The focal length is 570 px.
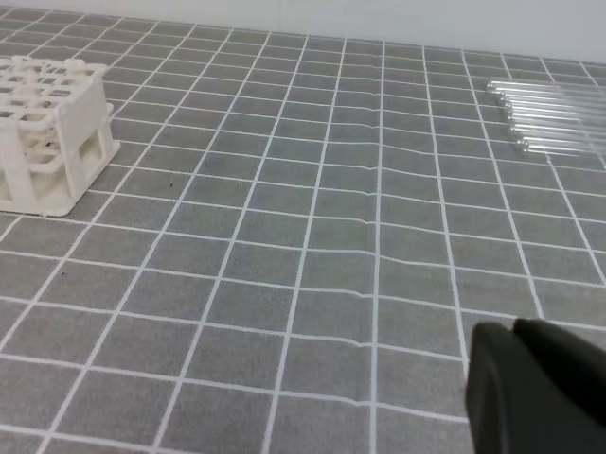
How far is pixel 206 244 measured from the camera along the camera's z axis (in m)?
0.37

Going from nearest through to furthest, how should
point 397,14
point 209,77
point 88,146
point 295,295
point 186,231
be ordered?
point 295,295
point 186,231
point 88,146
point 209,77
point 397,14

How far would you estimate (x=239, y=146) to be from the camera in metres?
0.48

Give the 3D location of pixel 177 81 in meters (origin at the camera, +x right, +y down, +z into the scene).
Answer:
(-0.116, -0.162, 0.581)

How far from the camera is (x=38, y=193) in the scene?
1.234 ft

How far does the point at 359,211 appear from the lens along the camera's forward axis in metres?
0.41

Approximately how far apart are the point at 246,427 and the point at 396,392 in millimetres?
74

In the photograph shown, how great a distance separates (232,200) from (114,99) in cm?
20.5

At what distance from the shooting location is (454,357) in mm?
301

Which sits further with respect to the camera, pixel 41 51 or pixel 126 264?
pixel 41 51

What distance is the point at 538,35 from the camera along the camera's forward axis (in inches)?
26.99

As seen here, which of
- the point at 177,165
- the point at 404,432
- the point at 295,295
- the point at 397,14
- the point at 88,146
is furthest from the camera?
the point at 397,14

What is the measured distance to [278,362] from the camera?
29.2 cm

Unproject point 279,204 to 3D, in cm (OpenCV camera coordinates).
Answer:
(-0.9, -2.7, 40.9)

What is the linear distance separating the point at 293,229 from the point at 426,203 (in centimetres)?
10.5

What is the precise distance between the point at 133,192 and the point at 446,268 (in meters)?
0.22

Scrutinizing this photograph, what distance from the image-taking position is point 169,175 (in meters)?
0.43

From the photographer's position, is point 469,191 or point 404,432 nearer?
point 404,432

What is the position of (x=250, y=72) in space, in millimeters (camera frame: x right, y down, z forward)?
(-45, -181, 613)

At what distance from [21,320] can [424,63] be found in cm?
52.1

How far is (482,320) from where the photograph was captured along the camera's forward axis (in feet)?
1.06

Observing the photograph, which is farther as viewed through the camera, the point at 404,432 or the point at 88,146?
the point at 88,146

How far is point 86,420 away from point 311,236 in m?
0.18
